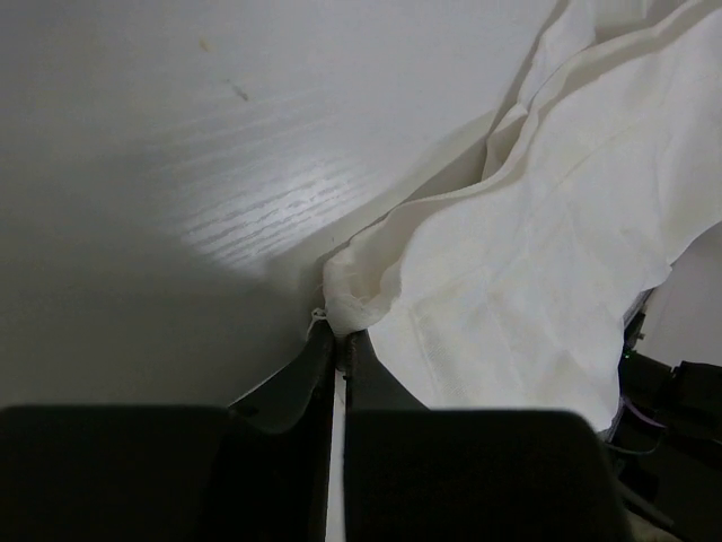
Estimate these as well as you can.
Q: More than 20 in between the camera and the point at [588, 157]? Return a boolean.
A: false
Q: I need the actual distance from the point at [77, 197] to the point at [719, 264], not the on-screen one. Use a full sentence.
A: distance from the point at [77, 197] to the point at [719, 264] is roughly 36.0 in
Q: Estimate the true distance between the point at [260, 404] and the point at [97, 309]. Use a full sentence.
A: Going straight from the point at [260, 404] to the point at [97, 309] covers 1.8 in.
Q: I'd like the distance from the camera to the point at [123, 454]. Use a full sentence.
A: Looking through the camera, the point at [123, 454] is about 1.2 in away.
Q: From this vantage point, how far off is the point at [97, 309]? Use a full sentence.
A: The point at [97, 309] is at a depth of 3.7 in.
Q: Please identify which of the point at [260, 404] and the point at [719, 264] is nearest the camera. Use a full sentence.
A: The nearer to the camera, of the point at [260, 404] and the point at [719, 264], is the point at [260, 404].
